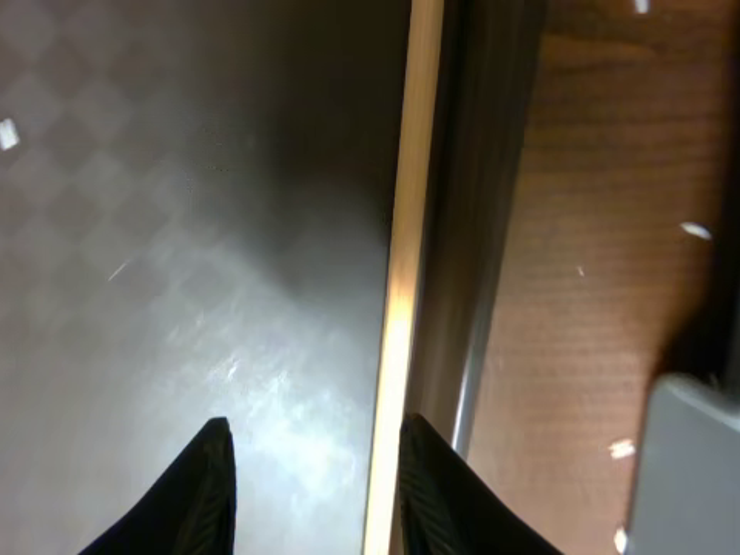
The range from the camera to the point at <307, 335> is 13.6 centimetres.
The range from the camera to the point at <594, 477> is 15.7 centimetres.
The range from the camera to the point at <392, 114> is 12.3 centimetres.
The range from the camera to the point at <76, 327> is 13.1 centimetres.
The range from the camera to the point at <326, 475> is 14.9 centimetres.
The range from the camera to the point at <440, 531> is 6.5 centimetres.
